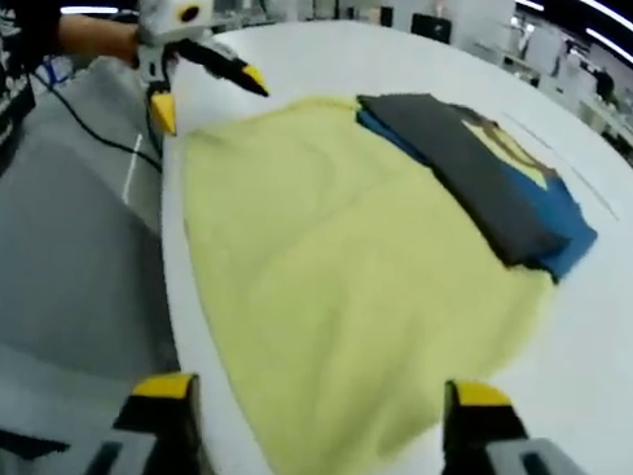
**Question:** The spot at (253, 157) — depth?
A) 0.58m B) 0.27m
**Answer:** B

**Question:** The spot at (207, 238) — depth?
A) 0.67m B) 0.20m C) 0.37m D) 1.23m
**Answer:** B

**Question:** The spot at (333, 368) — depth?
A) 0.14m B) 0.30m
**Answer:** A

